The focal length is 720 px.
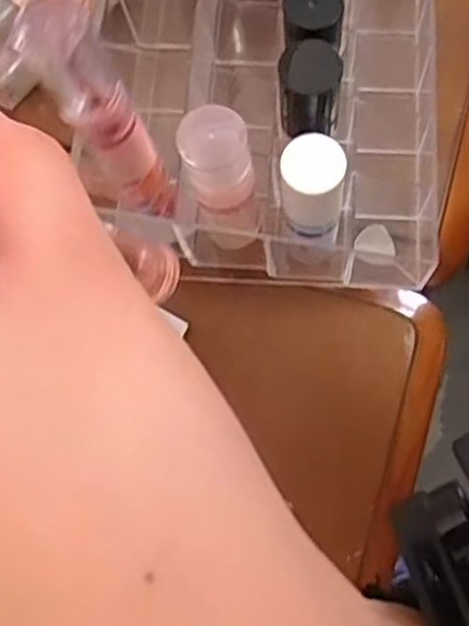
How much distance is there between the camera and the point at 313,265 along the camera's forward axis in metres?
0.273

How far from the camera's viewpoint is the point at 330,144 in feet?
0.665

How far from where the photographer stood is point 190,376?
0.113 meters

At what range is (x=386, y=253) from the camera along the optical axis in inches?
10.57

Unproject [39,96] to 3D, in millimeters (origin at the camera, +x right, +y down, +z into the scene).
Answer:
(-81, -92, 299)

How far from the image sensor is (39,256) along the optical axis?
11.1 centimetres

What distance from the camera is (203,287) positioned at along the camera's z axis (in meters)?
0.271

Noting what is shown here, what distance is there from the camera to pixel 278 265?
0.894 ft

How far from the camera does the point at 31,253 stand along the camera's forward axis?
11.1 centimetres

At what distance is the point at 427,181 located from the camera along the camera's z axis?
10.82 inches
